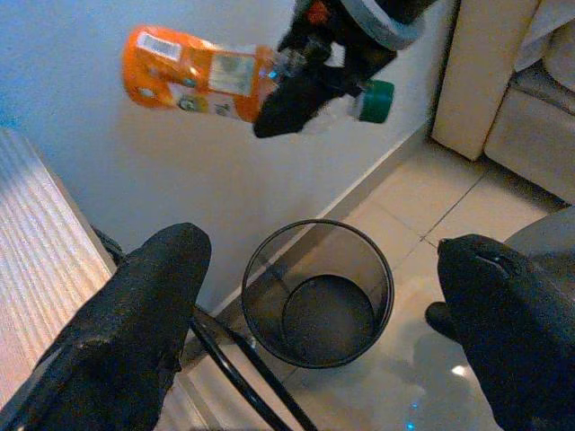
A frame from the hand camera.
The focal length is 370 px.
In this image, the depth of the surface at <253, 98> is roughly 27.9 centimeters.
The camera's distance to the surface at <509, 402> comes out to 7.2 centimeters.
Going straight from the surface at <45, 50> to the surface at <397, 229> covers 76.1 centimeters.
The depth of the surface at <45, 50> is 28.7 centimeters.
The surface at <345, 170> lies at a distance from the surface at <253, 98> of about 55.5 centimeters.
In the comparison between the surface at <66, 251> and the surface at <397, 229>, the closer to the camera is the surface at <66, 251>.
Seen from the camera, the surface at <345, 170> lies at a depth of 81.3 centimeters.
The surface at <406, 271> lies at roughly 83.8 centimeters from the camera.
